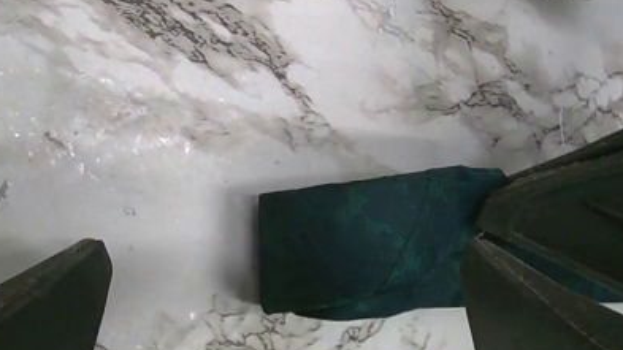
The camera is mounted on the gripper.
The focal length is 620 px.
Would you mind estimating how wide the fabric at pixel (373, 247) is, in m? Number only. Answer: 0.048
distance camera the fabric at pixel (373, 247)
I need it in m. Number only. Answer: 0.207
